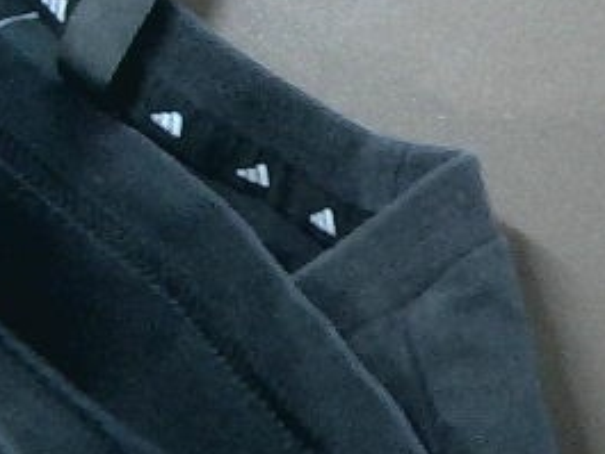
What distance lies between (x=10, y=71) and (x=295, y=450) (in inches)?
3.69

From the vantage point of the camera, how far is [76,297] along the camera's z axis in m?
0.20

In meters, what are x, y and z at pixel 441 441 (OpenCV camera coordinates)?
(0.024, 0.038, 0.185)

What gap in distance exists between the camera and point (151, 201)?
0.20 meters

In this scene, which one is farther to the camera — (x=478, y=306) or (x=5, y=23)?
(x=5, y=23)

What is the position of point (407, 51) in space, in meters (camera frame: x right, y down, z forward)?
(0.021, -0.035, 0.206)

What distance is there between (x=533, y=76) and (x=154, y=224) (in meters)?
0.08

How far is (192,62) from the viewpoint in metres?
0.21

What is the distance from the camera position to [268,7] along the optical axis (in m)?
0.21

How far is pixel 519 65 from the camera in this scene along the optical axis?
0.20 m

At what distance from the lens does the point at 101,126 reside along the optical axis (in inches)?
8.22

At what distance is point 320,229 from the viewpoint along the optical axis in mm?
201

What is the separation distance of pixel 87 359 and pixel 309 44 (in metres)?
0.07

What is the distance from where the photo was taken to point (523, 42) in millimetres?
201

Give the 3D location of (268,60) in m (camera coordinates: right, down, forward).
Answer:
(-0.007, -0.034, 0.213)

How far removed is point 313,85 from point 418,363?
0.06m

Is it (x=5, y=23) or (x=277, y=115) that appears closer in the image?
(x=277, y=115)

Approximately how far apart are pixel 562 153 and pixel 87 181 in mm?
91

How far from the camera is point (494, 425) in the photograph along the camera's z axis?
0.606 ft

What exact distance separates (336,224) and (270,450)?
4.3 centimetres
